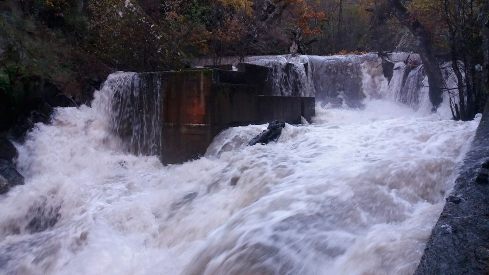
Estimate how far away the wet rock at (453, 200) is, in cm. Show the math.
Opposite edges: (446, 198), (461, 201)
Physical size ~ 13.9 cm
Size in pixels = sqrt((461 - 446)**2 + (201 - 198)**2) = 15 px
Focal length ~ 400 px
Depth = focal length * physical size / size in pixels = 400 * 13.9 / 15 = 370.7 cm
